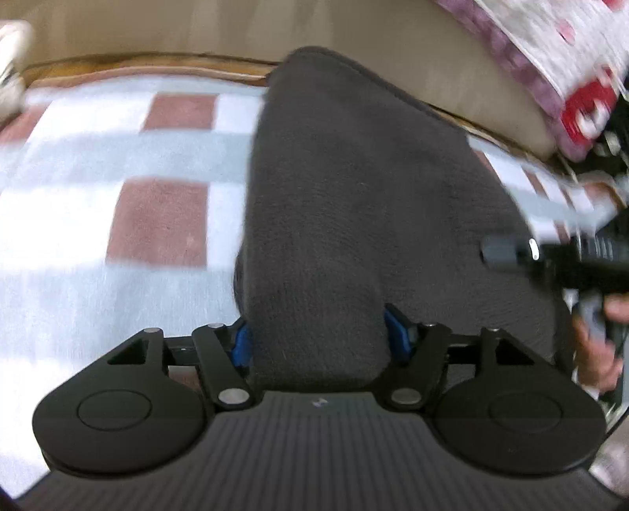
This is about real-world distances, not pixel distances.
Measured point to point, the spot at (96, 180) and the spot at (188, 331) are 13.1 cm apart.
Of the spot at (152, 314) and the spot at (271, 493), the more remote from the camera is the spot at (152, 314).
Along the camera's viewing axis, the spot at (188, 331) is 13.9 cm out.
From where the picture was taken, the spot at (328, 405) is about 6.1 cm away.
From the spot at (152, 314) to the spot at (328, 405) it is 11.8 cm.
The distance between the lens and the spot at (96, 180) is 15.9 cm.
When the spot at (412, 450) and the spot at (528, 51) are compared by camera distance, the farther is the spot at (528, 51).
